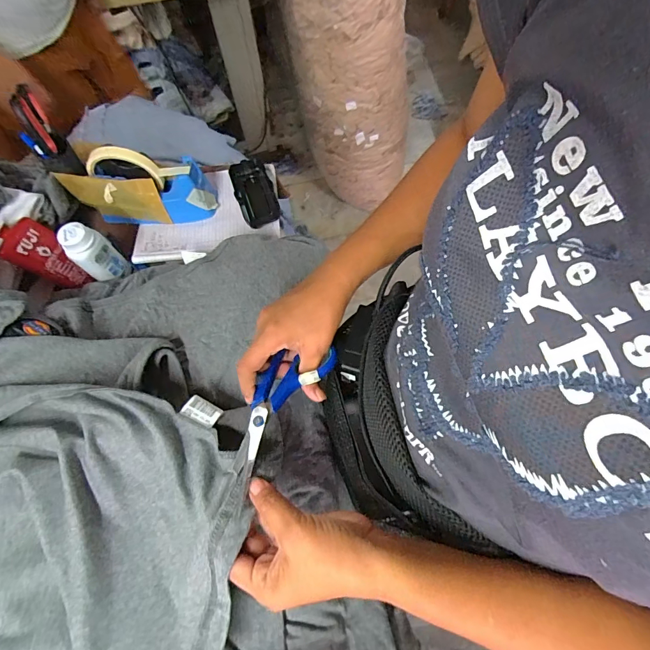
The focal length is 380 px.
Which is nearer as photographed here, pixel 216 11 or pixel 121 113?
pixel 121 113

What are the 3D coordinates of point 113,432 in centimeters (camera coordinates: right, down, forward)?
(-18.8, 9.5, 33.5)

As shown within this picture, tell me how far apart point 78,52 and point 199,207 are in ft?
2.23

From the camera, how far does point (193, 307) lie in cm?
43.3

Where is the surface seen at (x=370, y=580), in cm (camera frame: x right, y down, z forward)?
(3.0, 16.9, 25.0)

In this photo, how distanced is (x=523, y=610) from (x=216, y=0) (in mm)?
1520

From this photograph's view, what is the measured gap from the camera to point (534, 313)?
0.556ft

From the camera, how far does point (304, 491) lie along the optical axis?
0.38 metres

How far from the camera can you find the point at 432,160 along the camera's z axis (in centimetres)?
37.7

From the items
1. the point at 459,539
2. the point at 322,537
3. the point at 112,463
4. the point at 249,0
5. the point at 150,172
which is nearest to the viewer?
the point at 322,537

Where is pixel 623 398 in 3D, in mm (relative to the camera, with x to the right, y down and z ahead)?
(110, 27, 140)

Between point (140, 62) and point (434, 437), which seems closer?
point (434, 437)

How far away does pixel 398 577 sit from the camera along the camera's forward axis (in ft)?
0.82

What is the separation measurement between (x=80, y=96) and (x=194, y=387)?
2.937ft

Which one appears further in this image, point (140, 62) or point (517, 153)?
point (140, 62)

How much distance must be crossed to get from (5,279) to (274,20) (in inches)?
52.11

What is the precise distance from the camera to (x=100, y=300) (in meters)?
0.44

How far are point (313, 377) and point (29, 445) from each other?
0.26 m

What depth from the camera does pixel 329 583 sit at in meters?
0.25

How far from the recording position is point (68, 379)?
1.195 feet

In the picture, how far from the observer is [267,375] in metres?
0.36

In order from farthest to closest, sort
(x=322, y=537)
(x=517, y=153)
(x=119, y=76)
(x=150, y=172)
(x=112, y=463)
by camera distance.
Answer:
(x=119, y=76)
(x=150, y=172)
(x=112, y=463)
(x=322, y=537)
(x=517, y=153)

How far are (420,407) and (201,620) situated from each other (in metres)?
0.24
